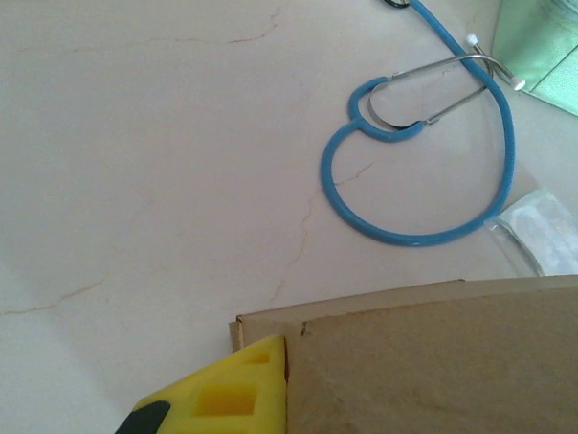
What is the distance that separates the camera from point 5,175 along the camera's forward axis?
10.58 inches

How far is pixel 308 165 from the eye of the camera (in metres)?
0.316

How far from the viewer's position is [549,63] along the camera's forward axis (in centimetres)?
36.1

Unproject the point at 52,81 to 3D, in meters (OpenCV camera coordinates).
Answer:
(-0.196, -0.111, 0.306)

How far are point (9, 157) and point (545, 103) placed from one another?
19.63 inches

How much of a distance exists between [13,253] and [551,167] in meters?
0.459

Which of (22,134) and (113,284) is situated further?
(22,134)

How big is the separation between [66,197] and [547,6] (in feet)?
1.429

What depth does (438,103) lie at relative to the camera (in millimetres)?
369

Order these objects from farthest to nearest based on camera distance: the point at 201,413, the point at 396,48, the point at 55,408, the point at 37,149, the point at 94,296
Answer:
the point at 396,48 > the point at 37,149 > the point at 94,296 > the point at 55,408 > the point at 201,413

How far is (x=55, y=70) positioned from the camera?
1.022ft

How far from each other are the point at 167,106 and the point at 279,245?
0.152 meters

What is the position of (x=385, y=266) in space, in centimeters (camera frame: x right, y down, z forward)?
(7.4, 3.8, 29.1)

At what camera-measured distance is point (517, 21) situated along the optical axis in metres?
0.376

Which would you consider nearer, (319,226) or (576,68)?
(319,226)

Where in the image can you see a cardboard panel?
(437, 374)

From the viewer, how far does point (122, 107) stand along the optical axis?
308 mm

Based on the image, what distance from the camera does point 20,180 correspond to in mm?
269
